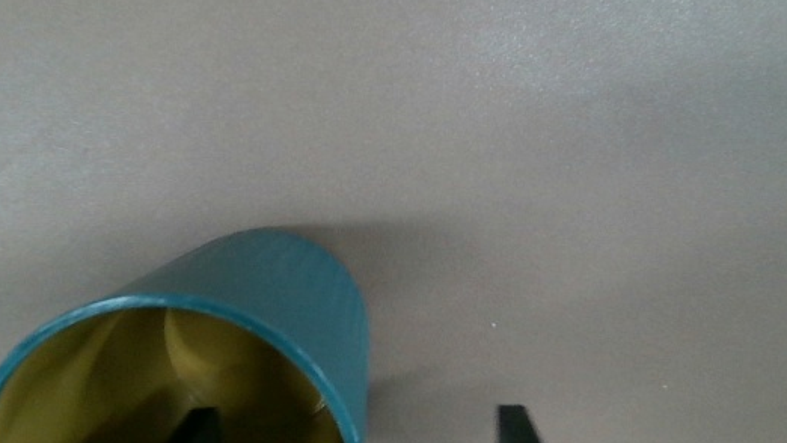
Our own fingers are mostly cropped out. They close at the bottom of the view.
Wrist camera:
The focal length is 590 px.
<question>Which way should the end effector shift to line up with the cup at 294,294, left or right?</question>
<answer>It's left for the cup at 294,294.</answer>
